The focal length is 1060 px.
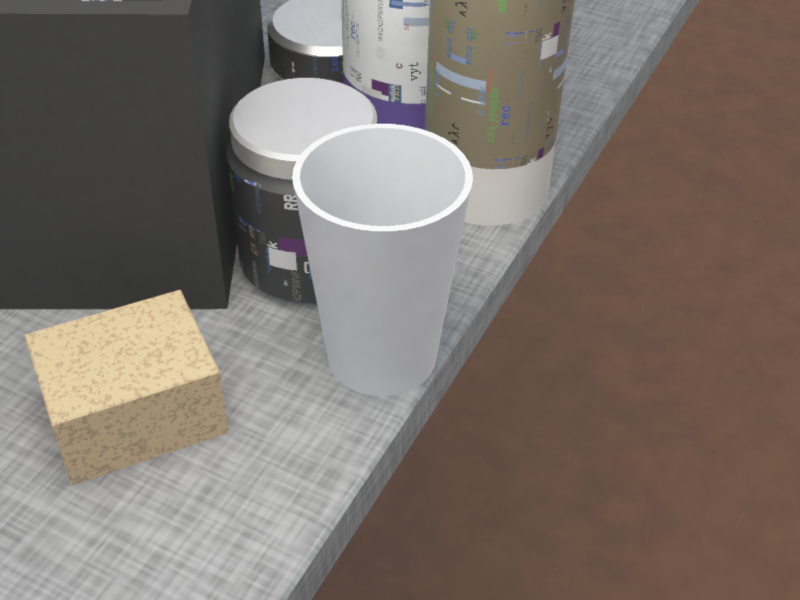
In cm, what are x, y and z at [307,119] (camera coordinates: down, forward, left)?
(-8.9, 51.9, 4.5)

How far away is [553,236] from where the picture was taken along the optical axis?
6.666 ft

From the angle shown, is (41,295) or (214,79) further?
(41,295)

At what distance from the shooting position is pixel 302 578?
444 millimetres

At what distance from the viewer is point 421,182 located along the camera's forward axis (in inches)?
19.50

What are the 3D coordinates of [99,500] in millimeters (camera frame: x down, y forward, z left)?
(89, 467, 133)

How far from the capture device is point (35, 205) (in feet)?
1.672

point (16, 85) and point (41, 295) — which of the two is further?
point (41, 295)

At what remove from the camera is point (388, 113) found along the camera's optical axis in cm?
64.1

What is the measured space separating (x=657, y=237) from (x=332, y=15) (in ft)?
4.662

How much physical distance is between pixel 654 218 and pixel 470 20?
1.616m

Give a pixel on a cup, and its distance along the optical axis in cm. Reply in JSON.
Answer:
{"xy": [382, 266], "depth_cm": 44.5}

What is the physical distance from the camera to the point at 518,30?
528mm

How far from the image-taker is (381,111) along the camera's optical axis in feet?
2.108

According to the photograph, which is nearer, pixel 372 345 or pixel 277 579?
pixel 277 579

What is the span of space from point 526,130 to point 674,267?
1.467m

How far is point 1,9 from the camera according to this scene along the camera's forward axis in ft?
1.455

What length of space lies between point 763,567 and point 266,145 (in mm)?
1236
